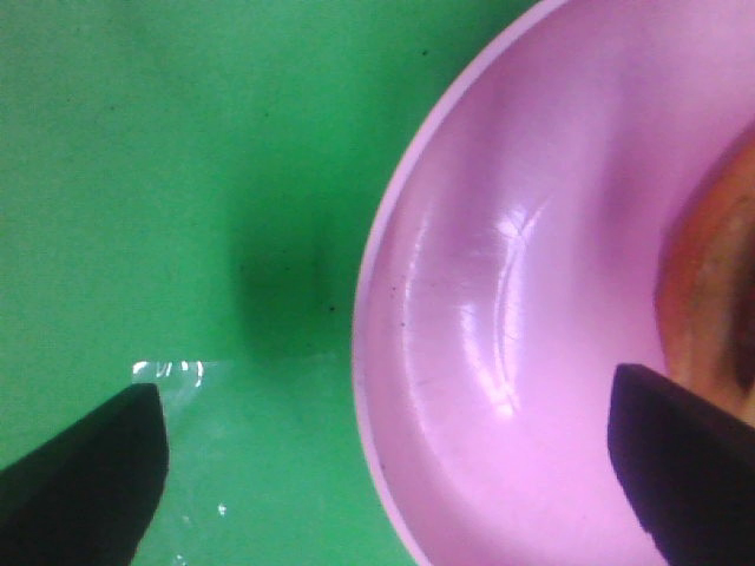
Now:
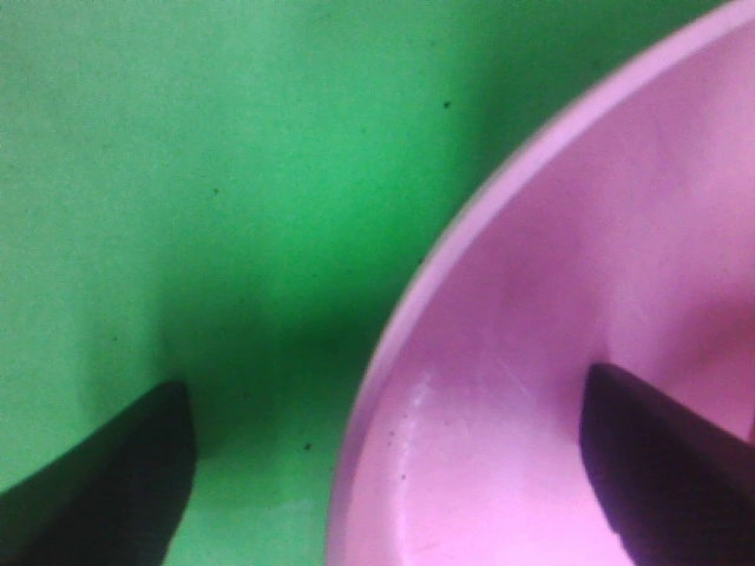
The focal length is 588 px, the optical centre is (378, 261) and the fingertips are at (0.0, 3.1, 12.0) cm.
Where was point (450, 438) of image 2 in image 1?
[435, 296]
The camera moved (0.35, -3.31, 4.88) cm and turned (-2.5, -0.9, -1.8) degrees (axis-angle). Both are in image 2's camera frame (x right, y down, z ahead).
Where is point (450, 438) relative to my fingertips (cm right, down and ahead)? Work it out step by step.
In image 1: (435, 296)
Lens distortion: small
Without the rotation = (435, 296) rotated by (2.5, 0.9, 1.8) degrees = (444, 272)
Shift in y = 272 - 438 = -166 px
Pixels from centre = 272 - 261 = 11 px
Depth = (focal length * move down - pixels from centre * move ahead) / shift = (588 * (-3.31) - 11 * 4.88) / (-166) = (-1946.28 - 53.68) / (-166) = -1999.96 / (-166) = 12.0 cm
Right of the camera = (x - centre x) * depth / focal length = (450 - 378) * 12.0 / 588 = 1.5 cm
Down from the camera = (y - centre y) * depth / focal length = (438 - 261) * 12.0 / 588 = 3.6 cm
From the fingertips = (right, down, depth) - fingertips = (1.5, 3.6, 12.0) - (0.0, 3.1, 12.0) = (1.5, 0.5, 0.0) cm
Would closing now pinch that exact spot? yes
